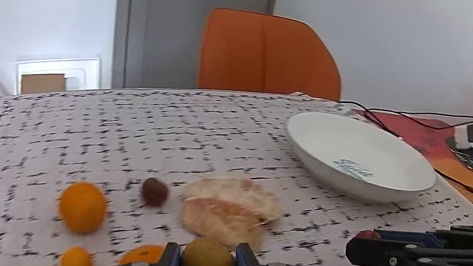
Question: Within the frame, could more equal-width items be lined up side by side to the left of the big round orange seen at column 82, row 202 than to its right?
Answer: no

Question: In standard image pixel coordinates, would the check x(the big round orange seen at column 82, row 202) < x(the small dark red-brown fruit seen at column 155, row 192) pass?
Answer: yes

